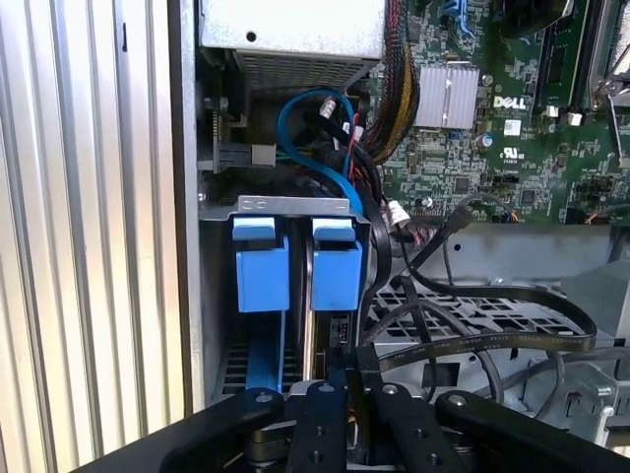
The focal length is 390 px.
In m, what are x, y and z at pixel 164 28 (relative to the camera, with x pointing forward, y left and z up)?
(0.270, 0.106, 0.149)

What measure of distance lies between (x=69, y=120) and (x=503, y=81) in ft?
1.038

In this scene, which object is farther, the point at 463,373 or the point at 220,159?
the point at 463,373

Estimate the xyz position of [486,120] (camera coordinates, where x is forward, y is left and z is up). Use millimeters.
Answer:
(290, -128, 90)

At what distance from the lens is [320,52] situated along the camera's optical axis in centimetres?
13.2

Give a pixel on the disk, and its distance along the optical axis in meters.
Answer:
(338, 263), 0.160 meters

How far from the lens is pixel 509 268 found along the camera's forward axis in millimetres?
337

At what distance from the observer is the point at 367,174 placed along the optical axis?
215 millimetres

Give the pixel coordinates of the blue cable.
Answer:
(283, 127)

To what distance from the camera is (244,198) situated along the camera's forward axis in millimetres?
150

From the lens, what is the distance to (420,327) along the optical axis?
238 mm

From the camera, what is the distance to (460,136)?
290 millimetres

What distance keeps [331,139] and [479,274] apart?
0.192 meters

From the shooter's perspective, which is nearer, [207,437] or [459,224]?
[207,437]

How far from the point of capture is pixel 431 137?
0.947 feet

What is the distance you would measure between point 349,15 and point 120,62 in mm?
212

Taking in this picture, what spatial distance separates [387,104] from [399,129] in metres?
0.015

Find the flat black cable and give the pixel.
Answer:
[472, 340]

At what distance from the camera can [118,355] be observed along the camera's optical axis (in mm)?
318
